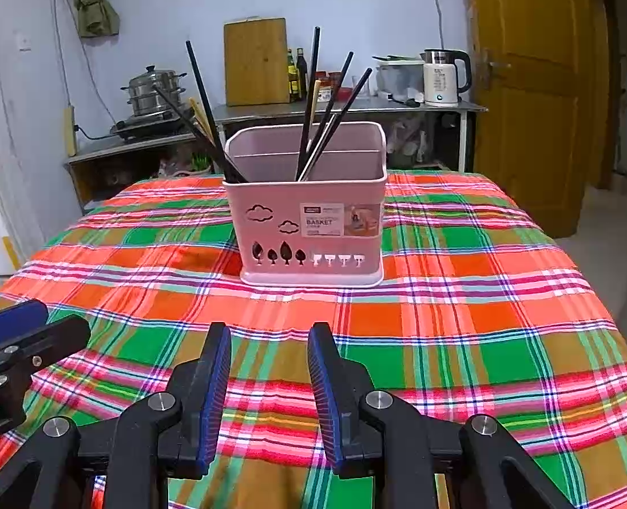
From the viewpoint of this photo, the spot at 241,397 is 23.5 cm away.
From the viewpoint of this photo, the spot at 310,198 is 30.1 cm away.
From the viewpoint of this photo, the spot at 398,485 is 5.4 cm away.
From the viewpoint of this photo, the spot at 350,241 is 32.4 cm away.
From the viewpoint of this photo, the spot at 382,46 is 153.1 cm away.
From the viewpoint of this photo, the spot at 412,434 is 6.7 cm away.
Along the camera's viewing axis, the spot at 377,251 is 33.1 cm out.
